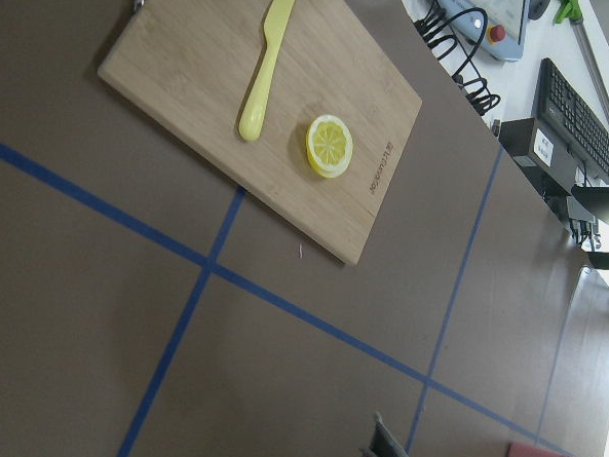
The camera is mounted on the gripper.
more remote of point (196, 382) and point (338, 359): point (338, 359)
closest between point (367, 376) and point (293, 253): point (293, 253)
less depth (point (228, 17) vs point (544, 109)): point (228, 17)
